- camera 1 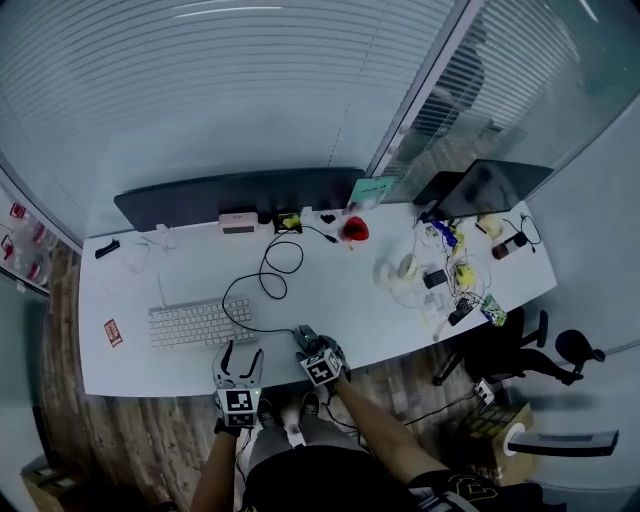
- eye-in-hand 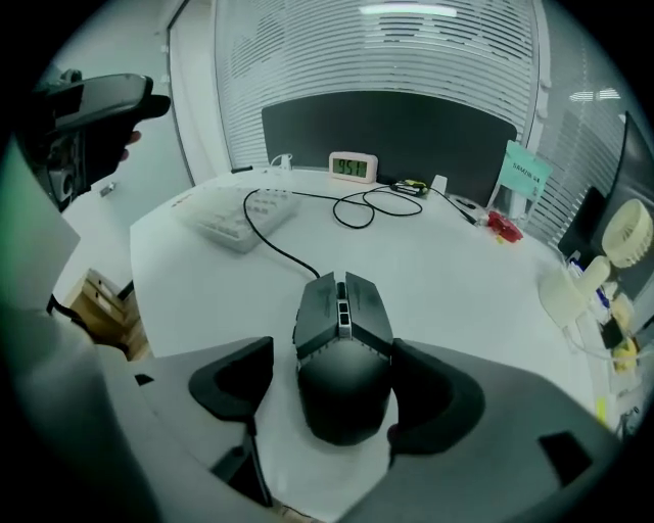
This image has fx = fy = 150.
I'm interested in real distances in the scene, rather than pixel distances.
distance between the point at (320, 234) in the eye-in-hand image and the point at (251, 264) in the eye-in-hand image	108 mm.
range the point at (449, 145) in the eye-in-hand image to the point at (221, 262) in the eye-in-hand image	549 mm.
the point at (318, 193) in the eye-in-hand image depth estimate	361 mm.
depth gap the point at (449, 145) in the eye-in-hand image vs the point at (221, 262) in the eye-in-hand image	85 mm.
